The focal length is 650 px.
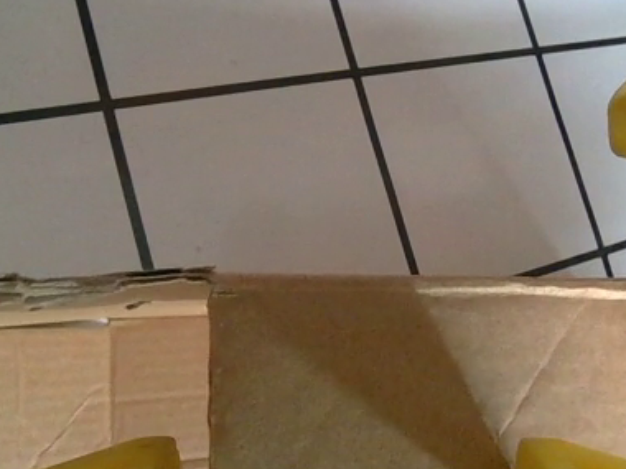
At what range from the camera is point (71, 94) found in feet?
0.740

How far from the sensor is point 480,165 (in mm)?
282

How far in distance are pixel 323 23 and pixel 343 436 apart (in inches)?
8.44

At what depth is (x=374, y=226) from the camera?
0.844 ft

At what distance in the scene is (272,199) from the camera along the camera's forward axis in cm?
24.4

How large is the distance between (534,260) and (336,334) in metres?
0.217

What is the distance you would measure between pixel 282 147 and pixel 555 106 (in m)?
0.141

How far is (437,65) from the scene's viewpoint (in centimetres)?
28.4

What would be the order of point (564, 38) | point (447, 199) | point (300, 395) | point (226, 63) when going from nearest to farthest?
1. point (300, 395)
2. point (226, 63)
3. point (447, 199)
4. point (564, 38)

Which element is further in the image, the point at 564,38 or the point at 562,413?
the point at 564,38

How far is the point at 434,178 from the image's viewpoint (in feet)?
0.891

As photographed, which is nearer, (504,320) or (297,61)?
(504,320)

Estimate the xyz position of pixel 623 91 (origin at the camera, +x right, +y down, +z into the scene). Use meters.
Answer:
(0.072, -0.033, 0.148)

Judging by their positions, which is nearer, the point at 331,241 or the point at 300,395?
the point at 300,395

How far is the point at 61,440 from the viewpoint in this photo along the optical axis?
14.7 centimetres

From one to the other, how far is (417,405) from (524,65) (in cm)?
25.2

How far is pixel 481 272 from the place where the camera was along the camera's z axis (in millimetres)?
271

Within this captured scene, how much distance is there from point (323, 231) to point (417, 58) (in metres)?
0.091

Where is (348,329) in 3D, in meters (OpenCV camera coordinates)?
(0.005, 0.013, 0.087)

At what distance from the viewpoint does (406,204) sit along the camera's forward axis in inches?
10.42

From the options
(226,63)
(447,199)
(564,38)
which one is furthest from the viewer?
(564,38)

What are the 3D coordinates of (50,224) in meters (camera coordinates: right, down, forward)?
(-0.086, -0.003, 0.215)
